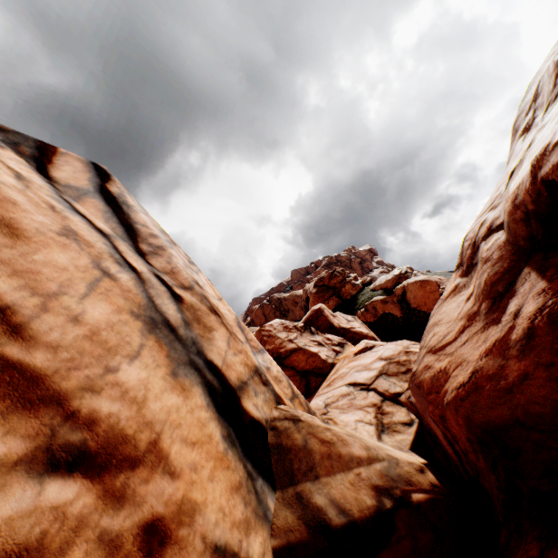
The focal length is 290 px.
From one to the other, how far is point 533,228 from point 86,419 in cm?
842

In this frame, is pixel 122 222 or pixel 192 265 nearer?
pixel 122 222

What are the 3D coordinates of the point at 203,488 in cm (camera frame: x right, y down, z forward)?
(-117, 325, 452)

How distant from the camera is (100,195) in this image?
7604 millimetres

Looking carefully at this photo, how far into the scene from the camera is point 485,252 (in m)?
7.43

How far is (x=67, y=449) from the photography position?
3338 millimetres

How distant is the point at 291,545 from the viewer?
4.99m

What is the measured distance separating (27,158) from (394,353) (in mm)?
14656

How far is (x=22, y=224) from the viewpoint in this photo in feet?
15.1

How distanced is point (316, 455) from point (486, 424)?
337 centimetres

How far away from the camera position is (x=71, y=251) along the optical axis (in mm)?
5124

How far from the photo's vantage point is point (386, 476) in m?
5.82

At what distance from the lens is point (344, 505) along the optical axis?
542 cm

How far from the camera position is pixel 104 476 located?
3.49m

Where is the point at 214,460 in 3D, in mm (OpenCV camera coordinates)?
(-1118, 3133, 5029)

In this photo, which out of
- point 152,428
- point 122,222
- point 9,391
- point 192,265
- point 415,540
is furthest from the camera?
point 192,265

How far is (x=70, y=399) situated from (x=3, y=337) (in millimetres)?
1067

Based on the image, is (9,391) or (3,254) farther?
(3,254)

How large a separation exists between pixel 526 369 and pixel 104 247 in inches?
324

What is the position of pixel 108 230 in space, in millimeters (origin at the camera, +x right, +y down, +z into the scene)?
(-4115, -1168, 6973)

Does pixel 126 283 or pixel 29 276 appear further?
pixel 126 283

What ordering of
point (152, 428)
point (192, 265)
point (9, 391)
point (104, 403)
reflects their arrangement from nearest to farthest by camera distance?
point (9, 391), point (104, 403), point (152, 428), point (192, 265)

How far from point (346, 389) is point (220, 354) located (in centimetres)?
766
